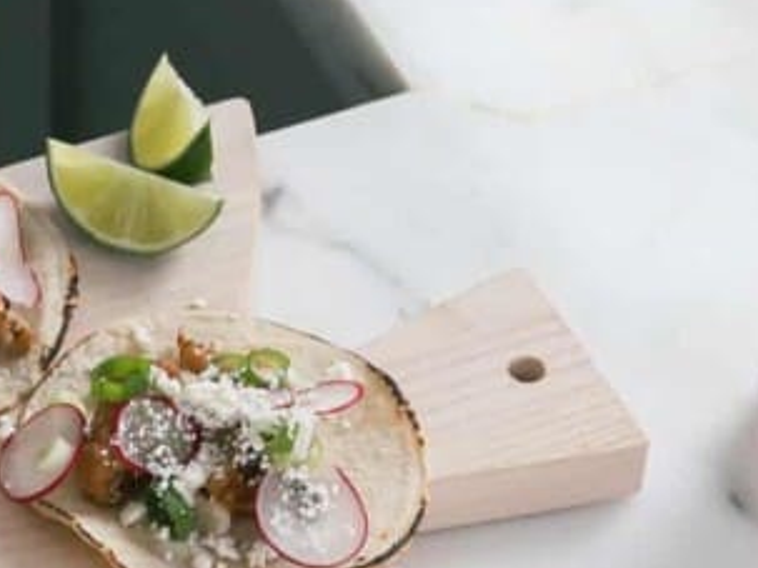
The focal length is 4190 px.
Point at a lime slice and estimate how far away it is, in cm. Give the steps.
Pixel: (126, 201)
Edges: (48, 173), (203, 228)
Size in pixels = √((203 − 48)² + (228 − 173)²) = 164 px
Real size ≈ 5.4 cm
Depth = focal length × real size / size in pixels = 4190 × 5.4 / 164 = 138.0 cm
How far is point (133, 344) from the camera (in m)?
1.335
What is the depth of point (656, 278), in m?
1.376
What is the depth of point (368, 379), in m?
1.318
